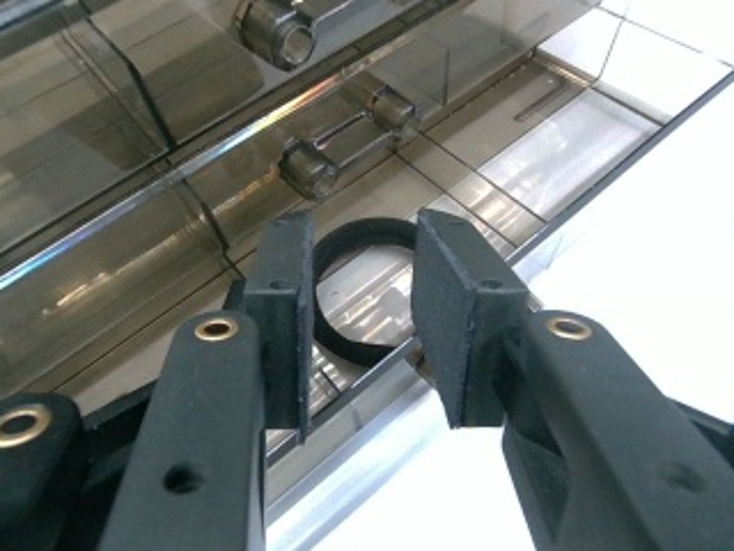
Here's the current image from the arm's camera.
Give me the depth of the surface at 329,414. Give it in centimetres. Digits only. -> 10.5
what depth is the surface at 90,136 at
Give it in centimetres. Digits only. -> 8.0
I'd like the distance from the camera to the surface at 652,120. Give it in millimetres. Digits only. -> 184
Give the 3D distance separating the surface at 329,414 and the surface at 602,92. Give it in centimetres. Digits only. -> 16.2
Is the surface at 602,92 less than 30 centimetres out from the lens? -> Yes
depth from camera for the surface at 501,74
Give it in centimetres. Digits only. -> 19.6
